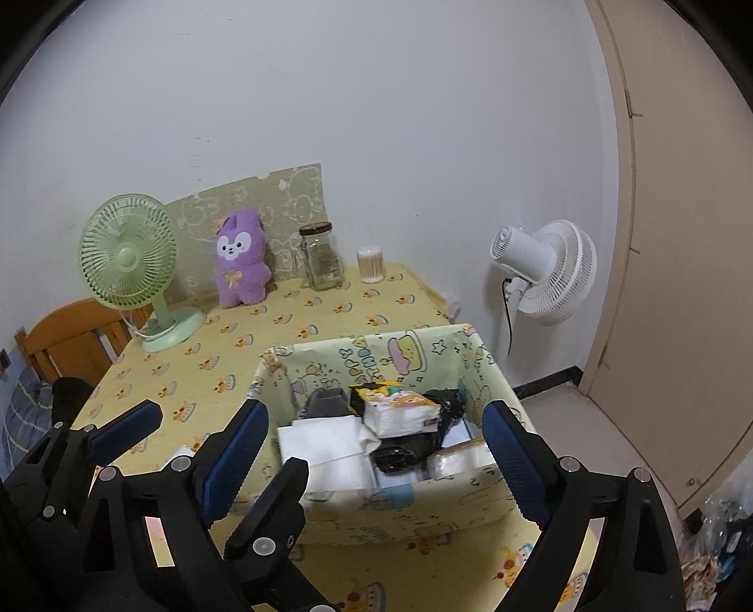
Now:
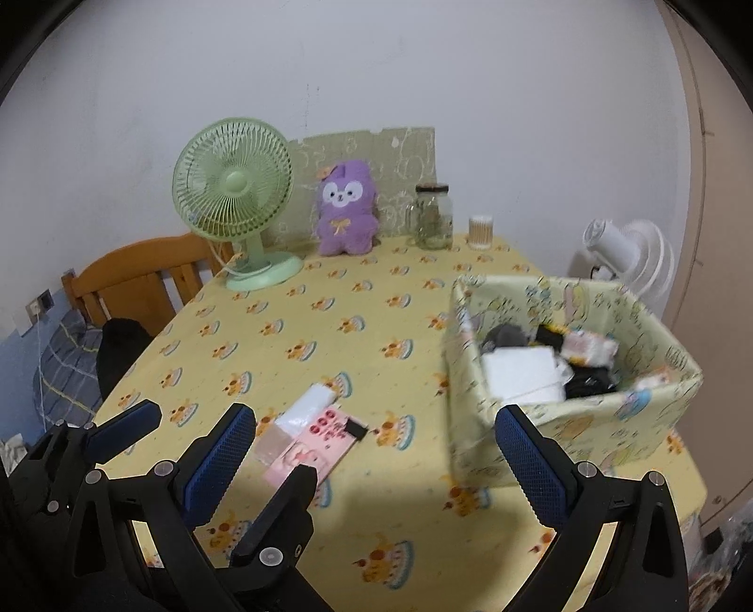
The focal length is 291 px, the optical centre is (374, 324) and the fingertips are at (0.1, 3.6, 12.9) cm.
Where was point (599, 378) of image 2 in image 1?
[411, 447]
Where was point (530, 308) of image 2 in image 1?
[350, 368]
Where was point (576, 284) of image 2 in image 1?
[403, 336]
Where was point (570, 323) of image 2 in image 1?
[406, 376]
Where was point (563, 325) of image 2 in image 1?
[395, 380]
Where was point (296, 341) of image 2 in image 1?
[181, 403]
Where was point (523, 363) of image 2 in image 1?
[317, 435]
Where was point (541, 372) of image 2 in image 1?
[340, 443]
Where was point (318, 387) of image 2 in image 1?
[183, 449]
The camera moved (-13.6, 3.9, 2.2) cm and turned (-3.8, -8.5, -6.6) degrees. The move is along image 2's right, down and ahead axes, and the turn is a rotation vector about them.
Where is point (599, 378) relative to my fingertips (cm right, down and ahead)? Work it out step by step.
In image 1: (411, 447)
Lens distortion: too large to triangulate
Depth by eye ≈ 17.7 cm
Right of the camera ≈ 18.0 cm
Down from the camera ≈ 4.3 cm
From the fingertips = (right, down, depth) - fingertips = (18.0, 4.3, 17.7) - (0.1, 3.6, 12.9) = (17.9, 0.7, 4.8) cm
Is that point where the fingertips would close? no
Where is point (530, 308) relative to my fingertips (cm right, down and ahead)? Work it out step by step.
In image 1: (350, 368)
Lens distortion: too large to triangulate
Depth by eye ≈ 25.2 cm
Right of the camera ≈ 15.1 cm
Down from the camera ≈ -1.5 cm
From the fingertips = (right, down, depth) - fingertips = (15.1, -1.5, 25.2) - (0.1, 3.6, 12.9) = (15.0, -5.1, 12.3) cm
Is that point where the fingertips would close? no
